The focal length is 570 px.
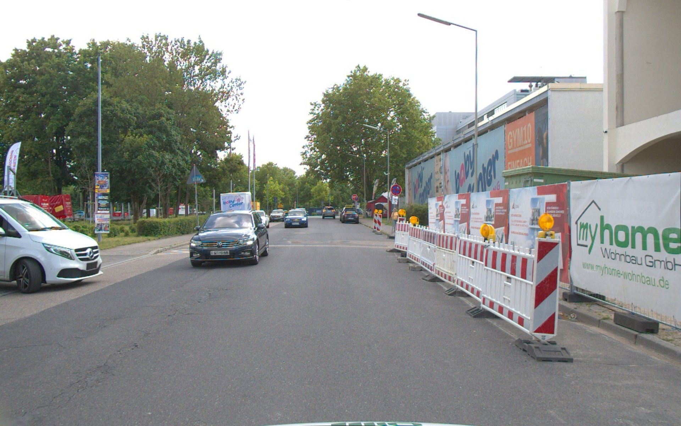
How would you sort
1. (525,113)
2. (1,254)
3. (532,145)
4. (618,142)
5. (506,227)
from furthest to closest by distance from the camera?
(525,113) → (532,145) → (618,142) → (506,227) → (1,254)

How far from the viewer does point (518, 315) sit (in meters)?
8.44

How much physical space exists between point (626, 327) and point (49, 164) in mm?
78818

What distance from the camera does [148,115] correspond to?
174 ft

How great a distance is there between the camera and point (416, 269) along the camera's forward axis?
596 inches

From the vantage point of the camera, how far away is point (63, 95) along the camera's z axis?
66.2 m

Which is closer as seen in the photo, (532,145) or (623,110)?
(623,110)

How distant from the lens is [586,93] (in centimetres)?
2836

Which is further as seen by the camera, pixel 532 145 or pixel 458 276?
pixel 532 145

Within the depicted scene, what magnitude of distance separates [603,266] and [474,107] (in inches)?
586

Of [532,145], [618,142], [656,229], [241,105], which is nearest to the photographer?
[656,229]

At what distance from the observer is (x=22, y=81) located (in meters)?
69.4

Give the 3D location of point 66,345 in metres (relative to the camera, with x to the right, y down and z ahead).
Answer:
(-3.25, 1.50, 6.67)

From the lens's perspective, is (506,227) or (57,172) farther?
(57,172)

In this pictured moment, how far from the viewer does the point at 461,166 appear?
4757cm

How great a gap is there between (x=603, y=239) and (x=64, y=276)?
1040 cm

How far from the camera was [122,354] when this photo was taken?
20.4ft

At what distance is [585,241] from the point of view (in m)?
9.48

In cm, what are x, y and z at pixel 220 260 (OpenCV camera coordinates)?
(-340, 130, 1551)

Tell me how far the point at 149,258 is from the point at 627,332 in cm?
1635

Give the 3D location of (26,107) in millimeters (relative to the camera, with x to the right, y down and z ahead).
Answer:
(-37396, -11405, 66986)

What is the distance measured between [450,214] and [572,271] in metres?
9.66

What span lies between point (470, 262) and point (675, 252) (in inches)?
145
